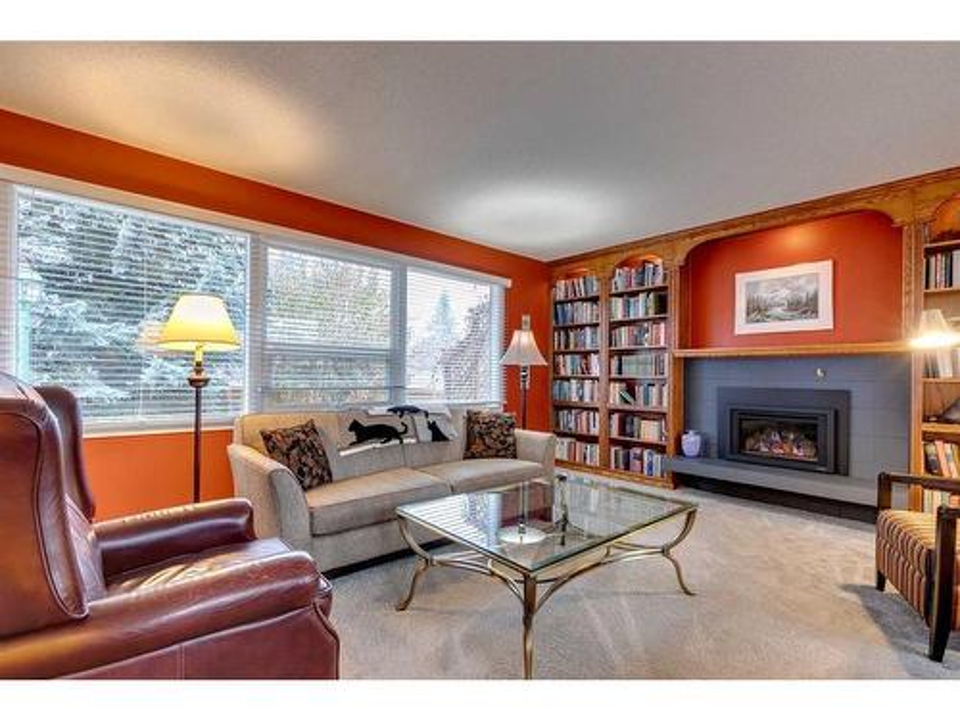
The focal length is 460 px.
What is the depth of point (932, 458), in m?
2.908
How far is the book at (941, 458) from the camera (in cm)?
287.0
